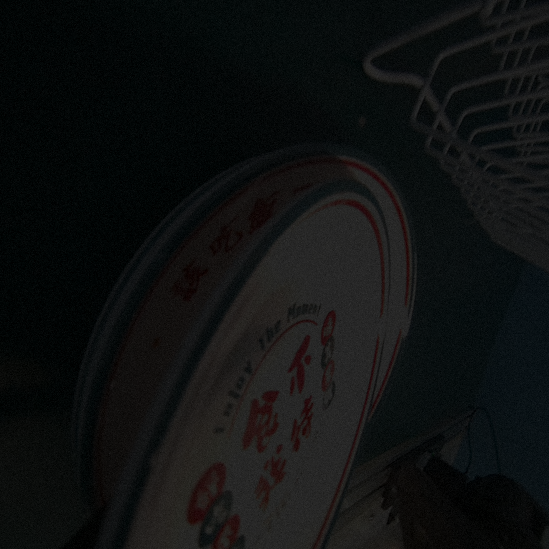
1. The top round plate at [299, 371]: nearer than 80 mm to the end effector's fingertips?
Yes.
